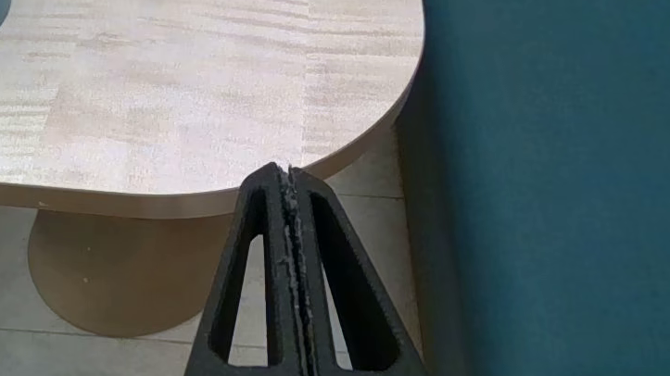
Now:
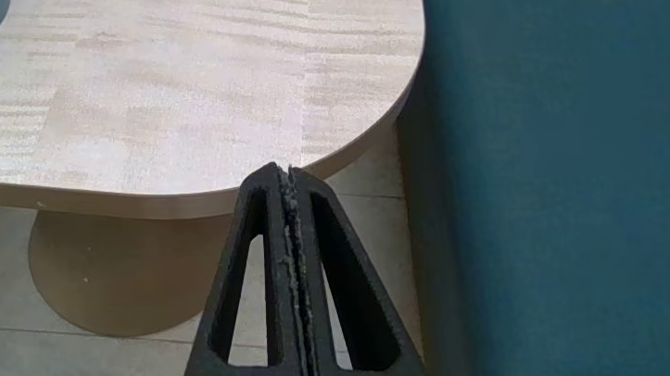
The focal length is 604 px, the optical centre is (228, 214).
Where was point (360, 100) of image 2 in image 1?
[360, 101]
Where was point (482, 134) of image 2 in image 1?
[481, 135]
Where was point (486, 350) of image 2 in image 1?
[485, 350]
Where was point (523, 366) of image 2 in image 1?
[522, 366]
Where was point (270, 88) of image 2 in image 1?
[270, 88]
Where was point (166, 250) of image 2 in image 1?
[165, 250]
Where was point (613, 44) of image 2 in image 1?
[611, 45]
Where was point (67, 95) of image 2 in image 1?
[68, 96]
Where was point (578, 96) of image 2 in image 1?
[577, 97]
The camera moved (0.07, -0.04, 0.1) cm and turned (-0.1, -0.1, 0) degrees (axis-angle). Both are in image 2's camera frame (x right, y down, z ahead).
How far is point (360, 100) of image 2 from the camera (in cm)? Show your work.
Match in image 1: (360, 101)
Lens distortion: small
Without the rotation = (360, 101) rotated by (0.1, 0.1, 0) degrees = (361, 100)
Disparity in x = 361 − 360 = 1 px, too small to triangulate
Depth ≈ 30.0 cm
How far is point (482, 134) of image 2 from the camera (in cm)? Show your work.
Match in image 1: (481, 135)
Lens distortion: small
Without the rotation = (481, 135) rotated by (0.1, 0.1, 0) degrees = (482, 134)
Disparity in x = 482 − 482 = 0 px, too small to triangulate
Depth ≈ 66.2 cm
